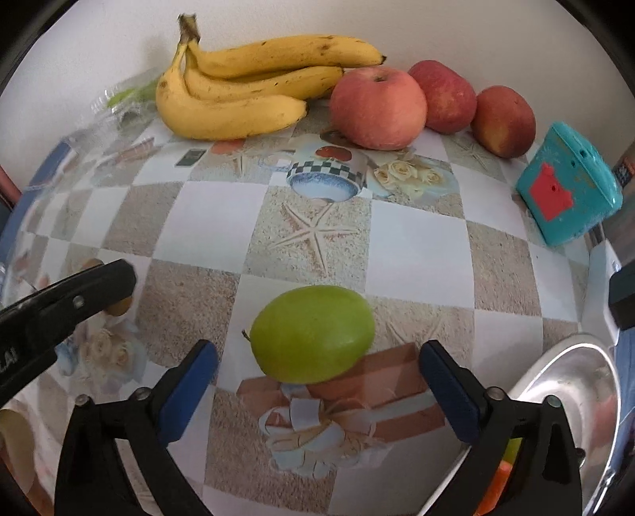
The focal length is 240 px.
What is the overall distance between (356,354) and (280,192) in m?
0.107

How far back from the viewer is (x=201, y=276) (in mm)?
126

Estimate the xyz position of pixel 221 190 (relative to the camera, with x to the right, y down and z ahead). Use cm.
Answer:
(-6.4, -5.5, 14.7)

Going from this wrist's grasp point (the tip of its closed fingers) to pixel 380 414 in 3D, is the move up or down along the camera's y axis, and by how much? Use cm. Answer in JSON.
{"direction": "down", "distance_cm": 3.1}

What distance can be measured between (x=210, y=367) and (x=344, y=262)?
86 millimetres

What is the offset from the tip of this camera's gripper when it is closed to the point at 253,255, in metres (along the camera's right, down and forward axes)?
(-0.036, -0.046, 0.000)

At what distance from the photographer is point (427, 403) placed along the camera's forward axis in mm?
99

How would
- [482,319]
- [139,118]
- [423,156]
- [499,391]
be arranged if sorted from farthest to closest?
1. [139,118]
2. [423,156]
3. [482,319]
4. [499,391]

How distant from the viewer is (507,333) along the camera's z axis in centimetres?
10.9

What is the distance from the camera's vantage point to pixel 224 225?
137 millimetres

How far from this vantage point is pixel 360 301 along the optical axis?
0.303 ft

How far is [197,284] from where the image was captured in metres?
0.124

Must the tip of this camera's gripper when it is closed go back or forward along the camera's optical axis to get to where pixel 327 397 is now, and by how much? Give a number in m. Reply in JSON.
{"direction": "back", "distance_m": 0.026}

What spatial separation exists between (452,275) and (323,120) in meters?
0.164

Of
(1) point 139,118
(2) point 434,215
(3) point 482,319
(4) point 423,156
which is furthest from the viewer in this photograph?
(1) point 139,118

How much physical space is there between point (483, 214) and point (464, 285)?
0.063 meters

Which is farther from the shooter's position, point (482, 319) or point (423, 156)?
point (423, 156)

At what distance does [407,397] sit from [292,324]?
0.070 metres

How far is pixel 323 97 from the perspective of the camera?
0.178 meters

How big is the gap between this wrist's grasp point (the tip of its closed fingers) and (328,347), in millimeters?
50

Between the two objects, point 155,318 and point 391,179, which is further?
point 391,179

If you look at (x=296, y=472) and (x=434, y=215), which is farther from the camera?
(x=434, y=215)

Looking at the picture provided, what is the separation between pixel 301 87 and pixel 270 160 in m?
0.077

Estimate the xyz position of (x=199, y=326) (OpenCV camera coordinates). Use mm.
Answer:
(-62, 28, 116)

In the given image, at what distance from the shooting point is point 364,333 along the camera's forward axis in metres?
0.087

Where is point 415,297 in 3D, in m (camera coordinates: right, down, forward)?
(0.052, 0.013, 0.120)

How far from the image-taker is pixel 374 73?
125 millimetres
